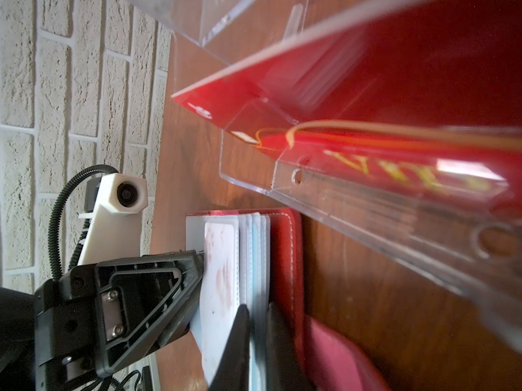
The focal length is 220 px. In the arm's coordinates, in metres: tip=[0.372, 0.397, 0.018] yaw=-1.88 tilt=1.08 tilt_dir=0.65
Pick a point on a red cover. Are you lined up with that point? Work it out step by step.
Red cover: at (286, 238)
Going straight down, the gripper lands at: (255, 316)
Gap right in the picture ≈ 0.009 m
Gap up in the picture ≈ 0.031 m
Picture right, in the arm's axes = (cos(yaw), sin(yaw)) = (cos(-1.88), sin(-1.88)) = (-0.304, -0.953)
Picture up, in the arm's axes = (-sin(yaw), cos(yaw)) = (0.953, -0.304)
Move = gap right × picture right + gap up × picture up = 0.009 × (-0.304, -0.953) + 0.031 × (0.953, -0.304) = (0.027, -0.018) m
New position = tip + move = (0.372, 0.397) + (0.027, -0.018) = (0.399, 0.379) m
Length of the move = √(0.027² + (-0.018)²) = 0.032 m
Lined up (within 0.02 m)? 0.032 ≥ 0.02, so no
